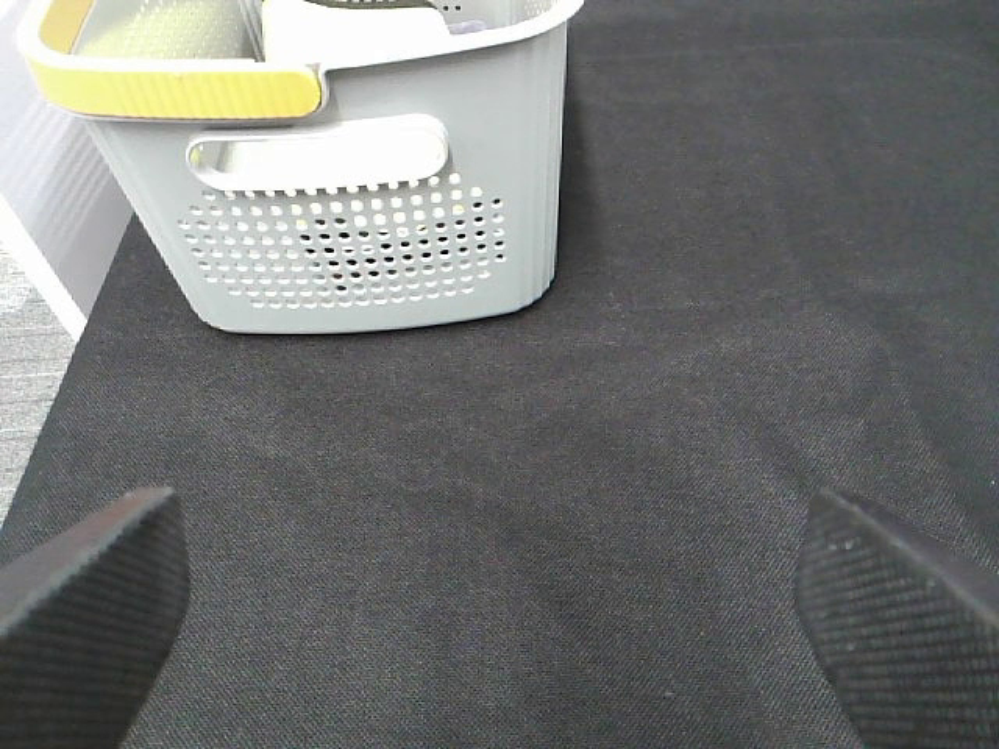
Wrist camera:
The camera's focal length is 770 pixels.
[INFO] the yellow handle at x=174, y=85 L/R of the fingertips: Left.
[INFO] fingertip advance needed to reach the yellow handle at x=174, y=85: 23.8 centimeters.
